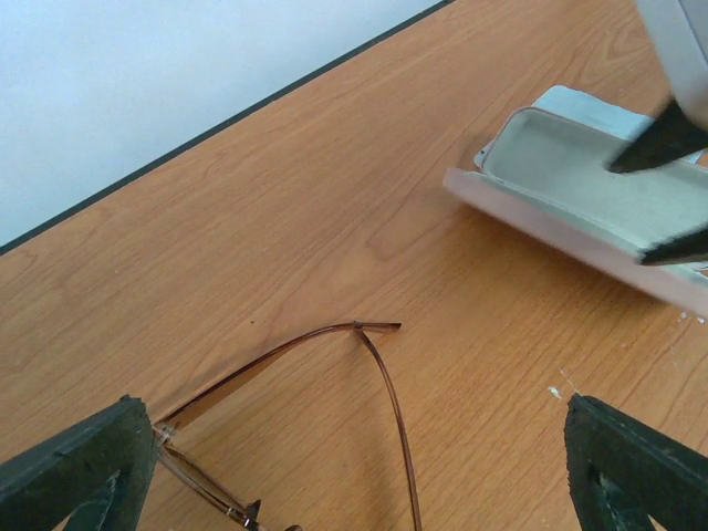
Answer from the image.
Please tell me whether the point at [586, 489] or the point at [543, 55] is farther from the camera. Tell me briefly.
The point at [543, 55] is more distant.
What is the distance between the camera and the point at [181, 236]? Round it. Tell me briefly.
13 inches from the camera.
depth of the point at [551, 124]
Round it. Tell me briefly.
The point at [551, 124] sits about 13 inches away.
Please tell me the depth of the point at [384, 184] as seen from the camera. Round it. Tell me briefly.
About 13 inches from the camera.
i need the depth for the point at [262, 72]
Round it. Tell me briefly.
Somewhere near 17 inches.
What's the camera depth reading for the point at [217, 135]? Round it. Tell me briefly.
I'd say 15 inches.
